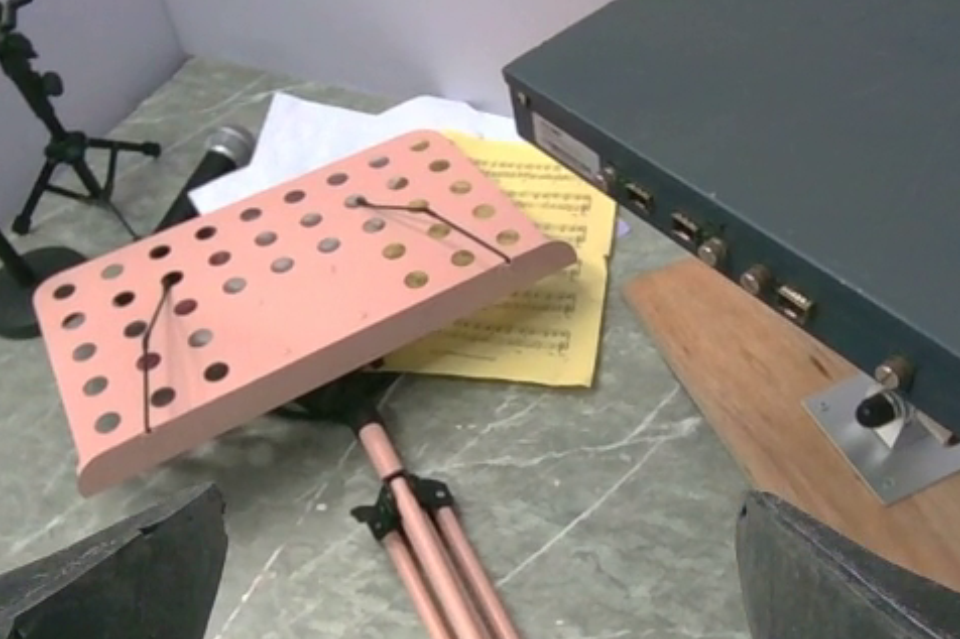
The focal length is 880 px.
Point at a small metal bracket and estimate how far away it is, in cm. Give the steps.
Pixel: (900, 458)
Edge pixels: (811, 395), (936, 480)
Apparent size = √((936 - 811)² + (480 - 395)²) = 151 px
Actual size ≈ 10.3 cm
Distance from the camera = focal length × actual size / apparent size = 880 × 10.3 / 151 = 60.0 cm
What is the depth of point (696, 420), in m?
0.67
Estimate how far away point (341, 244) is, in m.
0.75
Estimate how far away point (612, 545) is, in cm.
61.4
